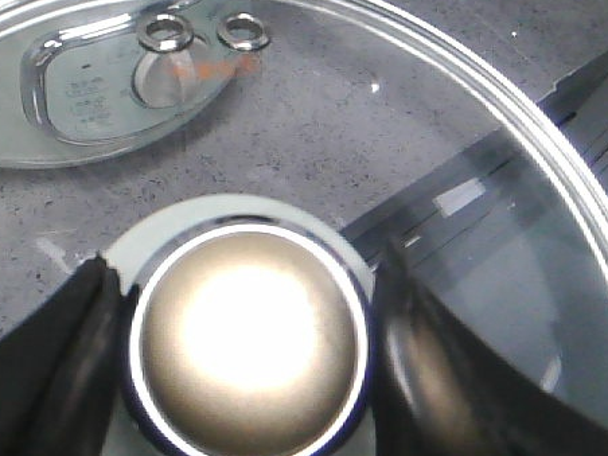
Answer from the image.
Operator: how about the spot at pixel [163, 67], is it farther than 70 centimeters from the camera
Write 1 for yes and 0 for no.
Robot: 0
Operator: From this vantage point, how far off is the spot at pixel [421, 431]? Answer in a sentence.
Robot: The spot at pixel [421, 431] sits about 9.5 centimeters away.
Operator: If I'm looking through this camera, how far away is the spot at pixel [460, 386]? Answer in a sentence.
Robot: The spot at pixel [460, 386] sits about 8.8 centimeters away.
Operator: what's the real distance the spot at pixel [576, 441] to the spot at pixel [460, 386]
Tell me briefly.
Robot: 1.6 centimeters or so.
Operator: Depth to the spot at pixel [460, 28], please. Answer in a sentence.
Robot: It's roughly 46.1 centimeters from the lens.
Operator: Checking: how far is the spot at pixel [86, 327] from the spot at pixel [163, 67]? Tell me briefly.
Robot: 20.9 centimeters or so.
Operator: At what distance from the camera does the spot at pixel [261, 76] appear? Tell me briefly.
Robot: Maybe 41.3 centimeters.
